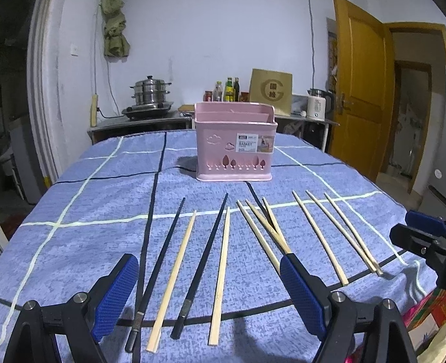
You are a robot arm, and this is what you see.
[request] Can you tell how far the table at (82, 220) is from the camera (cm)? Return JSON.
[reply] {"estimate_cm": 24.4}
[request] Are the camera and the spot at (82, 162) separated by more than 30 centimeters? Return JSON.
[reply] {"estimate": true}
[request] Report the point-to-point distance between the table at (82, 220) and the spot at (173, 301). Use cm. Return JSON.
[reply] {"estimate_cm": 20.0}
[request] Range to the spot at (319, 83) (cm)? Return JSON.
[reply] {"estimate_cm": 163.5}
